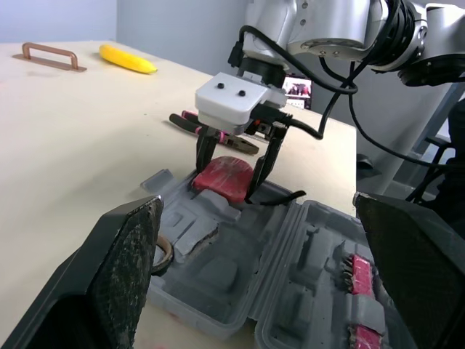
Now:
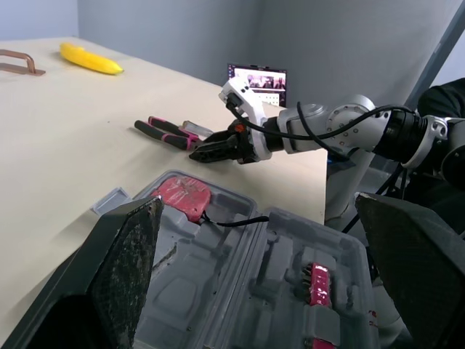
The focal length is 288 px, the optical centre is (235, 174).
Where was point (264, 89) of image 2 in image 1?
[290, 95]
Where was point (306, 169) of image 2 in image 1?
[338, 168]
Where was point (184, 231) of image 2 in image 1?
[225, 215]
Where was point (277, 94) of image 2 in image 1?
[302, 101]
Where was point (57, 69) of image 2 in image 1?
[96, 67]
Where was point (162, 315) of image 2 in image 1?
[205, 289]
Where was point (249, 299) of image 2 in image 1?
[289, 284]
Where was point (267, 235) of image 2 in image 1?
[307, 226]
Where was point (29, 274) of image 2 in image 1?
[77, 242]
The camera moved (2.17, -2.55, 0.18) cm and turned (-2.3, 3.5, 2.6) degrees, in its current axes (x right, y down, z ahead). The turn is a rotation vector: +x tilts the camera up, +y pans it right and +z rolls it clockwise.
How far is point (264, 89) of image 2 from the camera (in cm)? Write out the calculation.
Match in image 1: (290, 95)
Lens distortion: small
With the camera's turn undone = (290, 95) rotated by (2.3, -3.5, -2.6) degrees = (269, 81)
Disparity in y = 81 - 89 = -8 px, too small to triangulate
Depth by eye ~ 102.6 cm
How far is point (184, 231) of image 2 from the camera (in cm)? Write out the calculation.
Match in image 1: (225, 215)
Lens distortion: small
With the camera's turn undone = (225, 215) rotated by (2.3, -3.5, -2.6) degrees = (209, 204)
Disparity in y = 204 - 231 = -27 px
Pixels from centre = 204 - 174 = 30 px
Depth = (focal length * move down - pixels from centre * move ahead) / disparity = (288 * (-2.55) - 30 * 0.18) / (-27) = (-734.4 - 5.4) / (-27) = -739.8 / (-27) = 27.4 cm
